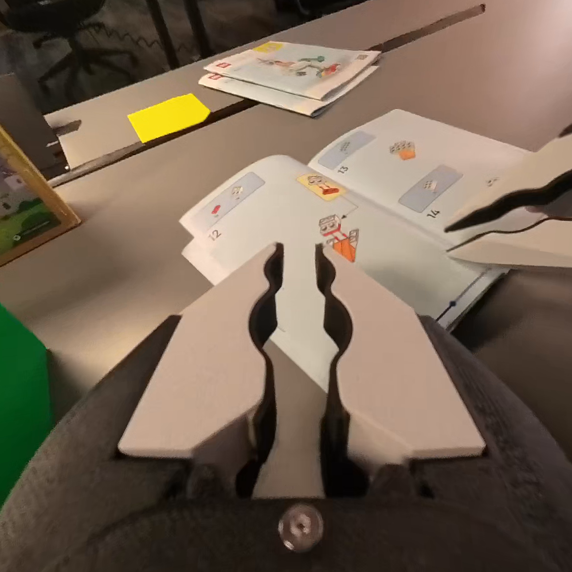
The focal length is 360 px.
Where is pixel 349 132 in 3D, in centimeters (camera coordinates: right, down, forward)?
(5.7, -13.5, 30.8)

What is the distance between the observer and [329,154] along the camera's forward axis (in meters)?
0.293

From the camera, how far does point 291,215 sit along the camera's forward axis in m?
0.244

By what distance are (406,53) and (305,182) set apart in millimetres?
278

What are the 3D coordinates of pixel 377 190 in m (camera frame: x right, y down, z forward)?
(0.069, -0.072, 0.259)

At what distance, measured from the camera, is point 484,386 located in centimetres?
7.4

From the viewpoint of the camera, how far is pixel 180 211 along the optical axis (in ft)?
0.956

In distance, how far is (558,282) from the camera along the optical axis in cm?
19.6

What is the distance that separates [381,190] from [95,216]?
0.760 feet

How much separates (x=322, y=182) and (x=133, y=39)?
11.371 ft

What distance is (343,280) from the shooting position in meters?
0.110

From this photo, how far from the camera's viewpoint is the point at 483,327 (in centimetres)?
18.7

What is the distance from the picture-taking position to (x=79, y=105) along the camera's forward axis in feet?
1.487

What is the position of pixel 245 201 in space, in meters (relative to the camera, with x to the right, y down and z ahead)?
(-0.029, -0.063, 0.266)

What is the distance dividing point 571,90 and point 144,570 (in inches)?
17.59

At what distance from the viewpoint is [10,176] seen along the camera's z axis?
0.826ft
